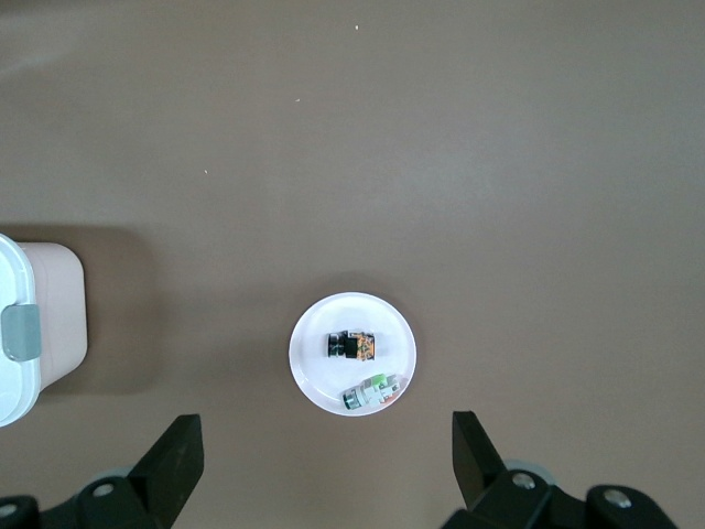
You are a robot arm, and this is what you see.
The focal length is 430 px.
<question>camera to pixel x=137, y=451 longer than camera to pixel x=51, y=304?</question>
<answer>Yep</answer>
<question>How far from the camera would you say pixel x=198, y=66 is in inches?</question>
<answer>23.7 inches</answer>
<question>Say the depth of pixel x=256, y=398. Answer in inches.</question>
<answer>25.5 inches</answer>
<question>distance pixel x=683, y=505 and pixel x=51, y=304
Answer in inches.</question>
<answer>37.2 inches</answer>
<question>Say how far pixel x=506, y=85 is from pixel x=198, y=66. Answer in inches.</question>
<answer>17.1 inches</answer>
